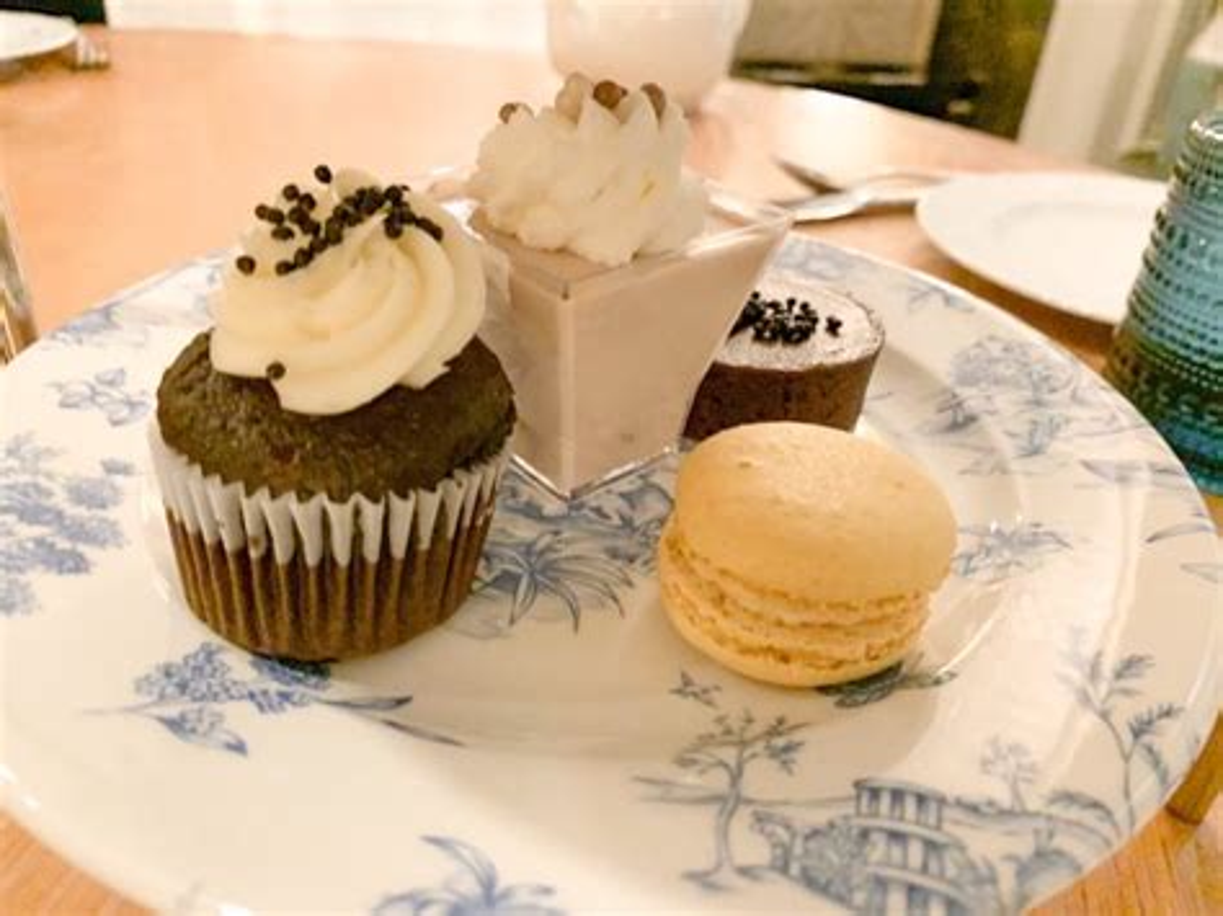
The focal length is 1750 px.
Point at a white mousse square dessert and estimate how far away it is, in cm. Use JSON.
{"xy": [610, 277], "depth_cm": 31.8}
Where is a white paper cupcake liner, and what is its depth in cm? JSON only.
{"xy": [323, 558], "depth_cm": 29.1}
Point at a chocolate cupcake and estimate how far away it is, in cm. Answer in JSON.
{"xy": [334, 427], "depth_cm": 28.3}
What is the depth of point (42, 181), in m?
0.462
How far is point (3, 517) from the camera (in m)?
0.301
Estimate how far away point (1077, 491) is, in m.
0.338
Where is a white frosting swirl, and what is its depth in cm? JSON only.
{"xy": [349, 308], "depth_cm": 28.4}
